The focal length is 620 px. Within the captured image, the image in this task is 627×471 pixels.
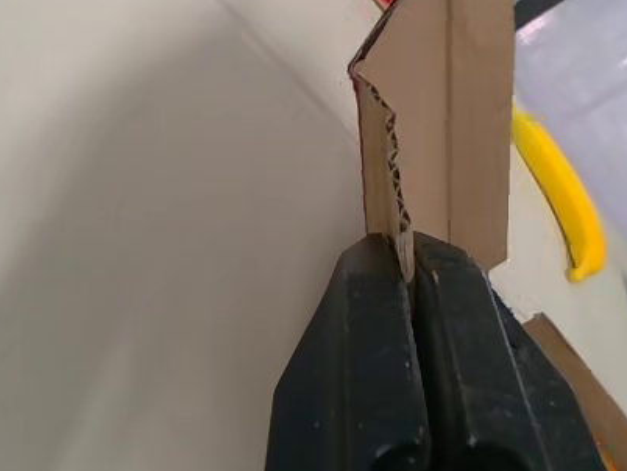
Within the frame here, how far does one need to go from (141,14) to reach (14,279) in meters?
0.119

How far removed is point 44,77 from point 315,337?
0.141 meters

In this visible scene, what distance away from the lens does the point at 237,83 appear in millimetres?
251

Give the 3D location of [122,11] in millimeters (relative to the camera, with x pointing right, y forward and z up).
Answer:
(-67, 214, 78)

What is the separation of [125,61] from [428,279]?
16.3 centimetres

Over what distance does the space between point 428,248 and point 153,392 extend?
10.3 centimetres

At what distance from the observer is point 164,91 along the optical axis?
21.3 centimetres

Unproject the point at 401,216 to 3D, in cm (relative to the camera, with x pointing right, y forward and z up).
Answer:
(1.2, 8.2, 0.3)

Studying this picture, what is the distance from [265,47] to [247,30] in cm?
1.2

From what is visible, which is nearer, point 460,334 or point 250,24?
point 460,334

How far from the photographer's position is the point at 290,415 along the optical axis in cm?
6.3

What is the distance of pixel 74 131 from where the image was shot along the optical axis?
0.174 m

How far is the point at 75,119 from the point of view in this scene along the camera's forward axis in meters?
0.177

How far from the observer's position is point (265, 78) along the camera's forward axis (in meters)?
0.271

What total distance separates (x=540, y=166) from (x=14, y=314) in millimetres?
545

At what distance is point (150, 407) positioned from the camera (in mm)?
153

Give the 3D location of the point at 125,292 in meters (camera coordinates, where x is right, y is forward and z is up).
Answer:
(-0.048, 0.163, -0.014)

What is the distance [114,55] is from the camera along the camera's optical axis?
0.660 feet

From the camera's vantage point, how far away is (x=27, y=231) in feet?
0.489
